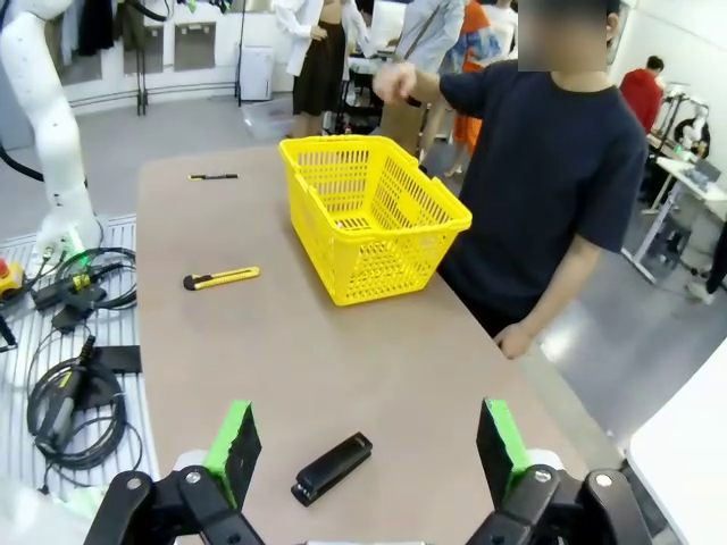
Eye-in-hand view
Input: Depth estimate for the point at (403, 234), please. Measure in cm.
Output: 62.5 cm from the camera.
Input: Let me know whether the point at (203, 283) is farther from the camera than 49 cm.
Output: Yes
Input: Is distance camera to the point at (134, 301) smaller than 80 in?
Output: Yes
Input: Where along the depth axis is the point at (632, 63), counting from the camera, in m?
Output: About 3.907 m from the camera.
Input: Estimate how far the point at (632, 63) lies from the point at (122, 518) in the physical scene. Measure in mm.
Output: It's about 5890 mm.
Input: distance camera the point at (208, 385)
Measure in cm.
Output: It's roughly 57.6 cm from the lens.
